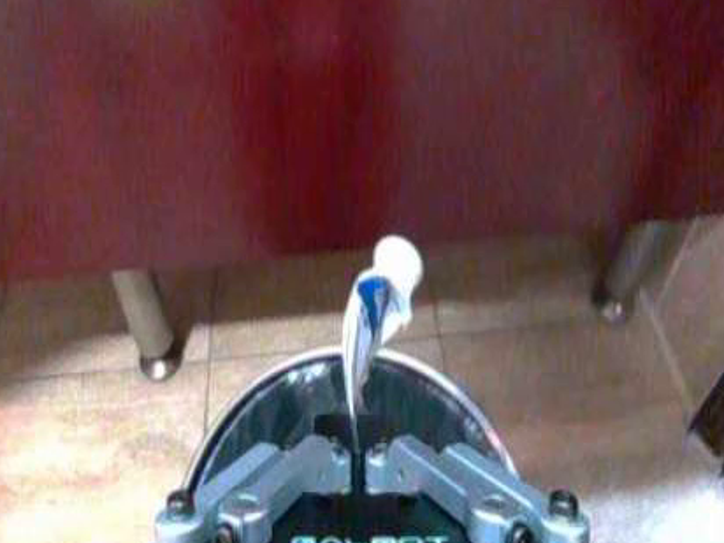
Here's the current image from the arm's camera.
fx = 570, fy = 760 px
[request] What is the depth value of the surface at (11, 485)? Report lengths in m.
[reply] The surface at (11, 485) sits about 0.650 metres away.
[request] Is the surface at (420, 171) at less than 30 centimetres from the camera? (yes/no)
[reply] No
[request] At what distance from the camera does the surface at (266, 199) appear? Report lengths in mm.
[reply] Looks like 518 millimetres.
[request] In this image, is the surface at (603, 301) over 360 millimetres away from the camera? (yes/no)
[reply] Yes
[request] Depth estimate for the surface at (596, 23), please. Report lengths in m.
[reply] It's about 0.451 metres away.
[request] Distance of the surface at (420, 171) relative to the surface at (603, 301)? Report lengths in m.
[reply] roughly 0.394 metres
